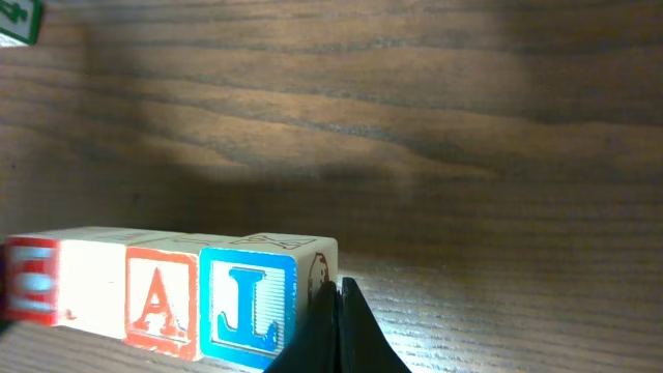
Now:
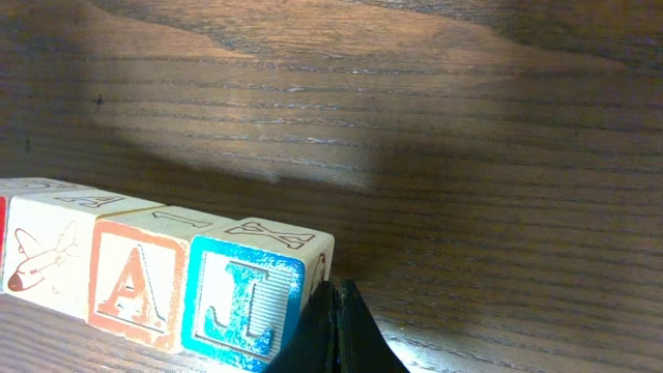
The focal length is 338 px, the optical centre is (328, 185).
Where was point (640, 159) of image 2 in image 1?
[514, 237]
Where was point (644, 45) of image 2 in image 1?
[507, 159]
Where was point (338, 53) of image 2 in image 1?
[305, 164]
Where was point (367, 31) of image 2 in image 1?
[325, 149]
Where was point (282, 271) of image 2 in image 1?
moved
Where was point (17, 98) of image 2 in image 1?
[75, 195]
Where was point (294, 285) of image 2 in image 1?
moved
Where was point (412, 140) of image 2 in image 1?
[359, 225]
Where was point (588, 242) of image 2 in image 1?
[486, 298]
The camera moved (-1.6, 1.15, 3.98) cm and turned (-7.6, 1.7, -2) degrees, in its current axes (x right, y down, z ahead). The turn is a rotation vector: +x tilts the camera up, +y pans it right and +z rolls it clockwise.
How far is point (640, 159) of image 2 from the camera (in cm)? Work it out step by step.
In image 1: (514, 237)
Lens distortion: small
Without the rotation = (514, 237) rotated by (7.6, -1.7, 2) degrees = (498, 197)
Shift in x = 498 - 640 = -142 px
Pixels from centre = 498 - 328 = 170 px
Depth = (focal length × move right - pixels from centre × move ahead) / shift = (338 × (-1.6) - 170 × 3.98) / (-142) = (-540.8 - 676.6) / (-142) = -1217.4 / (-142) = 8.6 cm
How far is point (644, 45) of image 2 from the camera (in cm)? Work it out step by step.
In image 1: (507, 159)
Lens distortion: small
Without the rotation = (507, 159) rotated by (7.6, -1.7, 2) degrees = (499, 120)
Shift in x = 499 - 644 = -145 px
Pixels from centre = 499 - 328 = 171 px
Depth = (focal length × move right - pixels from centre × move ahead) / shift = (338 × (-1.6) - 171 × 3.98) / (-145) = (-540.8 - 680.58) / (-145) = -1221.38 / (-145) = 8.4 cm
